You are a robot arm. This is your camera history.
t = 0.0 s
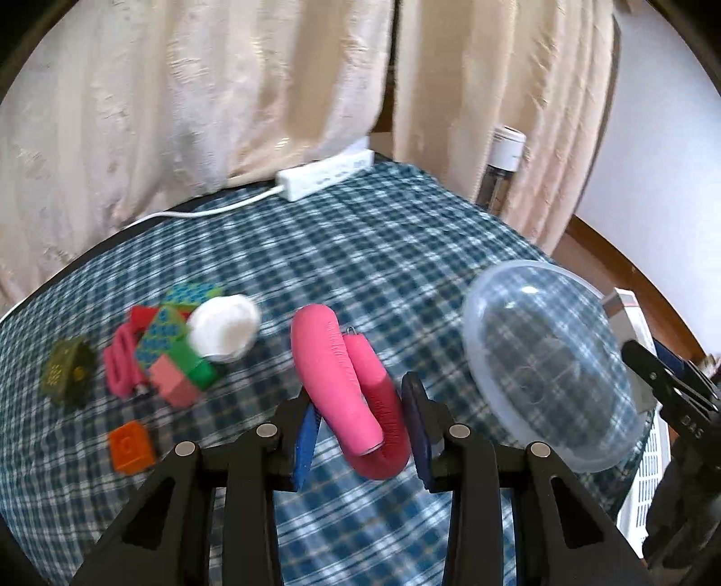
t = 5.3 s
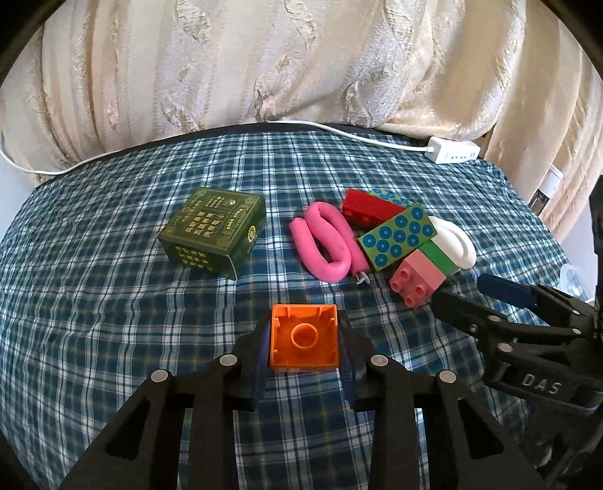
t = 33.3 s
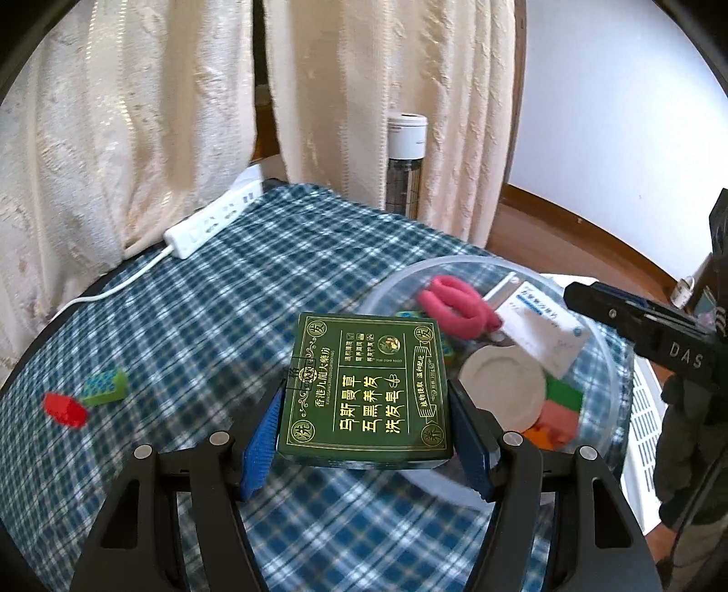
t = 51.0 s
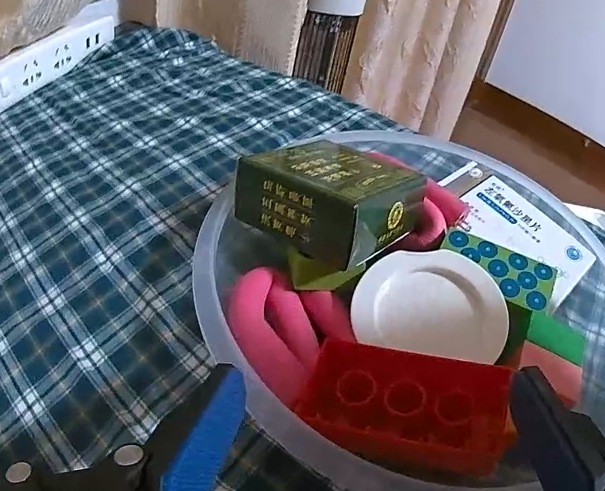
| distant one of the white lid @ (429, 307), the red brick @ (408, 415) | white lid |
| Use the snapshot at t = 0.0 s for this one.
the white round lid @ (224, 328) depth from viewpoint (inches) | 8 |
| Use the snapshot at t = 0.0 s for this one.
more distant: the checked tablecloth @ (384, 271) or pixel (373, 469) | checked tablecloth @ (384, 271) |
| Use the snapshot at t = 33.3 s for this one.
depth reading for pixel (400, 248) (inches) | 13 |
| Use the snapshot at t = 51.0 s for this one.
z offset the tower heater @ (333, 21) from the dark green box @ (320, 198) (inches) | 16 |
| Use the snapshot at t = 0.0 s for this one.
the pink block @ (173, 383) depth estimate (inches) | 6 |
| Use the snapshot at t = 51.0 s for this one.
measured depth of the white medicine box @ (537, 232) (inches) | 8 |
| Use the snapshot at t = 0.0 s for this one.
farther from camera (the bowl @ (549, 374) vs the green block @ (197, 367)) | bowl |
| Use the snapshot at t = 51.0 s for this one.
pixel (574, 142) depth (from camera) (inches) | 81 |
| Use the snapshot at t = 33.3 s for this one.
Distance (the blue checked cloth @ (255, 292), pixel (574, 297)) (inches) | 11 |
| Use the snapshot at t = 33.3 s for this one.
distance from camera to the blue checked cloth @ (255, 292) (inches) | 11 |
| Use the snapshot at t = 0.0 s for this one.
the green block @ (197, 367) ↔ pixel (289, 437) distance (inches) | 5 |
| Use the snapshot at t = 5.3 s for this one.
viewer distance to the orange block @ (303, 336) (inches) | 4 |
